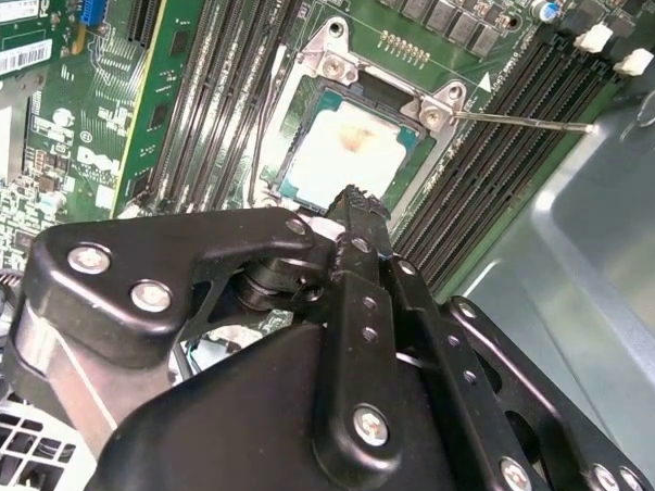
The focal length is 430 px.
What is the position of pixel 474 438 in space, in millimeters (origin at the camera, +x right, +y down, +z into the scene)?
(24, 31, 70)

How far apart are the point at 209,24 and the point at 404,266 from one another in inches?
4.71

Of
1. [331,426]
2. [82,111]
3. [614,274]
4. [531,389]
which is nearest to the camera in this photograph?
[331,426]

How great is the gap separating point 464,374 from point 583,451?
28 mm

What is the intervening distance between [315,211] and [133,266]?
141 millimetres

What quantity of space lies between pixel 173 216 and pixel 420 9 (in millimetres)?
126

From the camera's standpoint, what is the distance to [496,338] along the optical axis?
11.3 cm

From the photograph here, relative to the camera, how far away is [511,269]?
20.7 centimetres

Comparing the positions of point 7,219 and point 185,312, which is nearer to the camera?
point 185,312

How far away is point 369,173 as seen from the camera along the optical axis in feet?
0.63

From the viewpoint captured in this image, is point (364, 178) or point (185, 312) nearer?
point (185, 312)

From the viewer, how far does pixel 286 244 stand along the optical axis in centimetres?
10.3

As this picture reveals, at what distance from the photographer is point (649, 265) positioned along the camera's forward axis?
0.15 meters

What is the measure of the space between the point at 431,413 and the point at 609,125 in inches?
6.63

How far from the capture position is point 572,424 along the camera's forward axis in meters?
0.09

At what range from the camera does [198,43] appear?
16.7cm

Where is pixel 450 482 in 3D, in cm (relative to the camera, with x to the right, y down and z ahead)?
(1.9, 3.8, 6.8)

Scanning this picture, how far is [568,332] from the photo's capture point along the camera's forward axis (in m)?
0.16

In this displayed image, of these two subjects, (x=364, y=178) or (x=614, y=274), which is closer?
(x=614, y=274)

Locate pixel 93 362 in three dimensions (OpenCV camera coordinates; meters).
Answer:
(-0.035, 0.018, 0.065)

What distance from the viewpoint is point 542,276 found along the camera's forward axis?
0.19 metres

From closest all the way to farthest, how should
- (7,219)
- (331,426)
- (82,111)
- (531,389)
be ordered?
(331,426) < (531,389) < (82,111) < (7,219)

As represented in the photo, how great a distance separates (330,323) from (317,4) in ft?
0.43
